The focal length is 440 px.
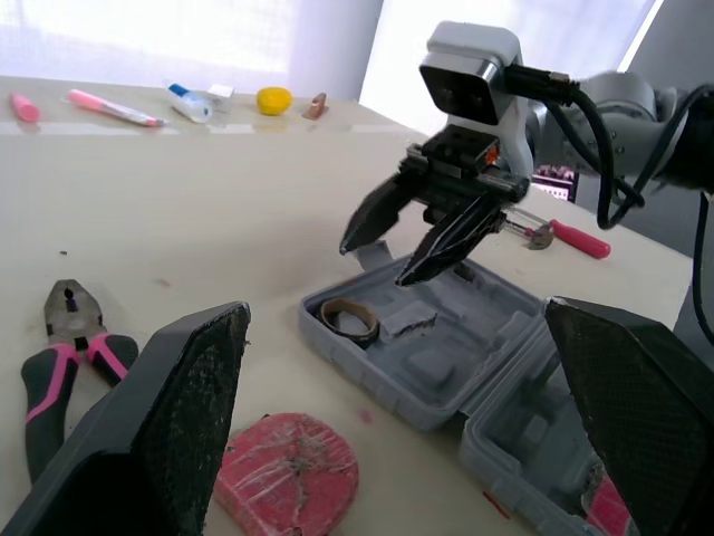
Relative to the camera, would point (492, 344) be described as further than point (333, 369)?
Yes

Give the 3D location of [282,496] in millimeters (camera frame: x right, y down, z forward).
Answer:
(-32, 90, 174)

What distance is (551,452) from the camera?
24.6 centimetres

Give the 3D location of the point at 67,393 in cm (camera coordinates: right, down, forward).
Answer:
(-12.9, 5.4, 18.9)

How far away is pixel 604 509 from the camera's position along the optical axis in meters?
0.214

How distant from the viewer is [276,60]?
0.898 meters

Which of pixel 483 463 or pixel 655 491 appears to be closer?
pixel 655 491

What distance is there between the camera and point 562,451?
250 millimetres

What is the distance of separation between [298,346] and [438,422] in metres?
0.093

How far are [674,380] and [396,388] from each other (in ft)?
0.609

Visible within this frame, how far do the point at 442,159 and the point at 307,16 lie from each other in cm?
81.3

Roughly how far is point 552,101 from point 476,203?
6.2 centimetres

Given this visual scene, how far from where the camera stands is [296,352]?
262 mm

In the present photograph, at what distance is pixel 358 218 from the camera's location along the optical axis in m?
0.255

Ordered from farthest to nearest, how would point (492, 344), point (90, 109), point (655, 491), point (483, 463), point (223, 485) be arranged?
point (90, 109)
point (492, 344)
point (483, 463)
point (223, 485)
point (655, 491)

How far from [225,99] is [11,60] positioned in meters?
0.283

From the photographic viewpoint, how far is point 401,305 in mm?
322

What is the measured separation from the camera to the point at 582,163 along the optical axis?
277mm

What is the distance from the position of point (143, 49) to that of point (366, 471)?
0.762 m

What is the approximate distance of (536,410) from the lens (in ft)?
0.878

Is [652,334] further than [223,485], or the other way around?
[223,485]

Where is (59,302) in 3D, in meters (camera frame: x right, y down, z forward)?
(-0.164, 0.017, 0.234)

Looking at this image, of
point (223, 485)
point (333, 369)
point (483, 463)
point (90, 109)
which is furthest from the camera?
point (90, 109)
